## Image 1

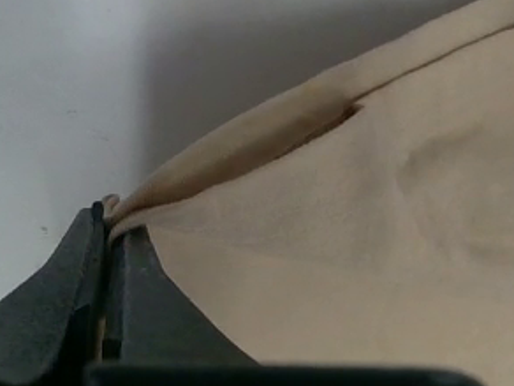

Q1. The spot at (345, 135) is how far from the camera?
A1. 0.21m

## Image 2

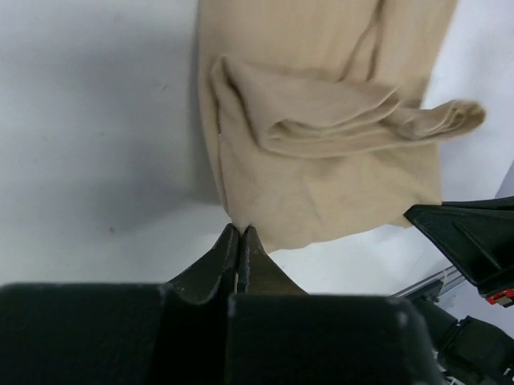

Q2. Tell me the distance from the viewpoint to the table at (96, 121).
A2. 0.14m

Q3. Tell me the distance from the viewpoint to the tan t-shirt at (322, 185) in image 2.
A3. 0.20m

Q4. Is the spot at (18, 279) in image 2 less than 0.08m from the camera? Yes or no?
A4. No

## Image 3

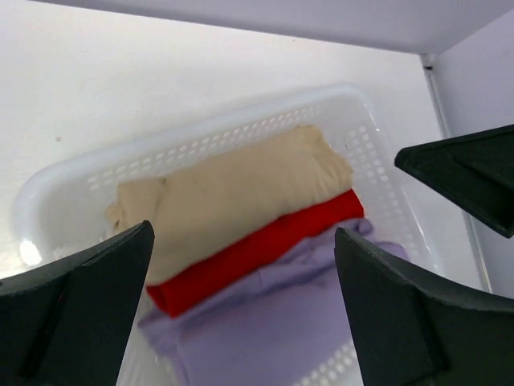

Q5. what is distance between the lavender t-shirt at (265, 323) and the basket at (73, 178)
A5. 0.18m

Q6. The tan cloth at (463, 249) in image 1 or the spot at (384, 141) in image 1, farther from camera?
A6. The tan cloth at (463, 249) in image 1

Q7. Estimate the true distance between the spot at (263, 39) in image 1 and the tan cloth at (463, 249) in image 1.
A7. 0.10m

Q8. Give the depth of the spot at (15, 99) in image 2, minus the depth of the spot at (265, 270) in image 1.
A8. -0.12m

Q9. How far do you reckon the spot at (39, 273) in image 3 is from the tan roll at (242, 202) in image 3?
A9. 0.19m

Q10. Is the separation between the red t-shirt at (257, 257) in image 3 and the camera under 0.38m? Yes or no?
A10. Yes

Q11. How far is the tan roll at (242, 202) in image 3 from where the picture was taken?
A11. 0.27m

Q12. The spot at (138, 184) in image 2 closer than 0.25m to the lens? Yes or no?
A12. Yes

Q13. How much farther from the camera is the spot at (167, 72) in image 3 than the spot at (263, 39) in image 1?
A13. 0.11m

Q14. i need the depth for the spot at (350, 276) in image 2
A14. 0.36m

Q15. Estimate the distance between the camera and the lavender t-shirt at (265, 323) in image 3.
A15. 0.26m

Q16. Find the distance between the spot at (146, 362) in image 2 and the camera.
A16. 0.03m

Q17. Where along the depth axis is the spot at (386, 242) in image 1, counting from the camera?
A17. 0.24m

